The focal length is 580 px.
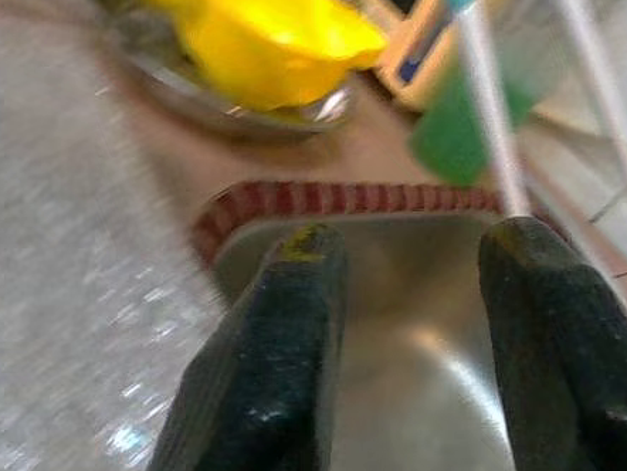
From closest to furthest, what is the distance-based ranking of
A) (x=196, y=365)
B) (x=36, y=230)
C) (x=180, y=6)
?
1. (x=196, y=365)
2. (x=36, y=230)
3. (x=180, y=6)

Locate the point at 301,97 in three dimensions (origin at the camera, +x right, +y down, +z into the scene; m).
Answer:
(-0.007, -0.079, 0.324)

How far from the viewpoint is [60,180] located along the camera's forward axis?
20.4 centimetres

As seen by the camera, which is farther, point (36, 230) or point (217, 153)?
point (217, 153)

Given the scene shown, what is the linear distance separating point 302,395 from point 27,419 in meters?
0.107

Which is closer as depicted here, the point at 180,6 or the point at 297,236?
the point at 297,236

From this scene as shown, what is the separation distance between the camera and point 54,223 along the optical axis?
0.188 meters

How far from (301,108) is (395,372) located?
0.240 meters

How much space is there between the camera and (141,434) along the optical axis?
0.148 meters

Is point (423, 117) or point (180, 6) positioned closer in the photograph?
point (180, 6)

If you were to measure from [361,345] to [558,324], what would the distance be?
1.321ft

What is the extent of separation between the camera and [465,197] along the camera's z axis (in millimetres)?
420

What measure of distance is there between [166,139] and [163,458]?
0.243 meters

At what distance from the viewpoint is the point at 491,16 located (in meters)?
0.361

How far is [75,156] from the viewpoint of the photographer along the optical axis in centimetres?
21.7

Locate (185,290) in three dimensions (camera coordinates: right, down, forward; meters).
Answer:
(-0.042, 0.018, 0.190)

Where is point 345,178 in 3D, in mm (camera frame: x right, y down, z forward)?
(19, -35, 348)

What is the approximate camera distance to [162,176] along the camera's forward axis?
26.2cm

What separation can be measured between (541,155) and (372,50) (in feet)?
0.841

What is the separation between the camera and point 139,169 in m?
0.229

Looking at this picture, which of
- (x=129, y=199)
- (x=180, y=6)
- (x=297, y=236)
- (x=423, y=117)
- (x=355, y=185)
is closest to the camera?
(x=297, y=236)

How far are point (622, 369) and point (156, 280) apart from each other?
0.155 metres

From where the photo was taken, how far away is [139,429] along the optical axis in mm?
149
